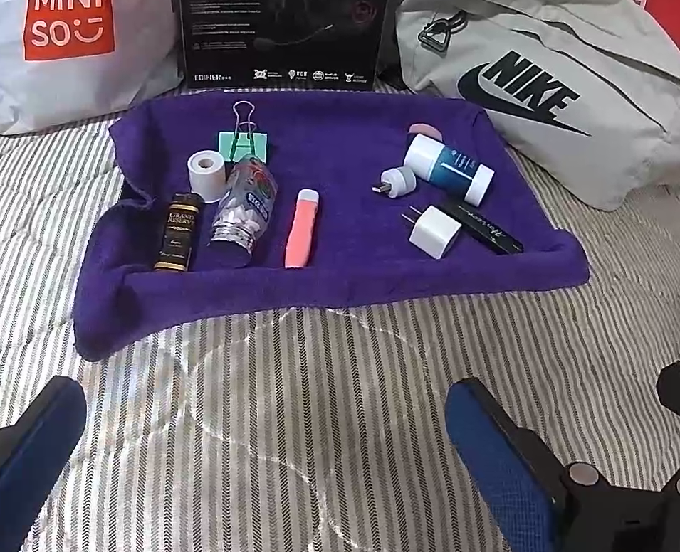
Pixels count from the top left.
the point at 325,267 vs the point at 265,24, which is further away the point at 265,24
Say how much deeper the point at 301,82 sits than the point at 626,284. 9.2 centimetres
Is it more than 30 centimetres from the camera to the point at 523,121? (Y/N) Y
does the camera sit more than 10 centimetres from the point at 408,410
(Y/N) Y
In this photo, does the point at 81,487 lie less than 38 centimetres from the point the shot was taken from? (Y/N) Y
